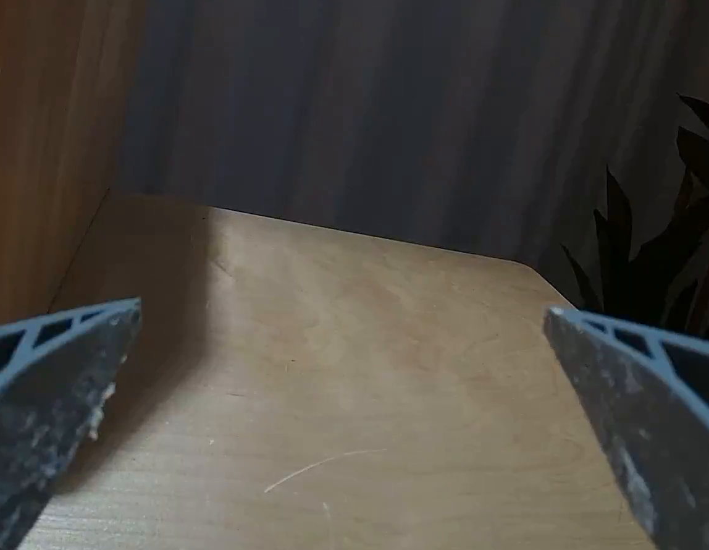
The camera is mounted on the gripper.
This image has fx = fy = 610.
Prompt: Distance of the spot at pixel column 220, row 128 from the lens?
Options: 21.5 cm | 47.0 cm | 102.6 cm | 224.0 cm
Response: 102.6 cm

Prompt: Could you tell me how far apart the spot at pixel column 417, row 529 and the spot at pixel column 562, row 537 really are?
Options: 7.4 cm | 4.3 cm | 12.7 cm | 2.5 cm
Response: 7.4 cm

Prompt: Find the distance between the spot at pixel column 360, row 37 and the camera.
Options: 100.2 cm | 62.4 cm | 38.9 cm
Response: 100.2 cm

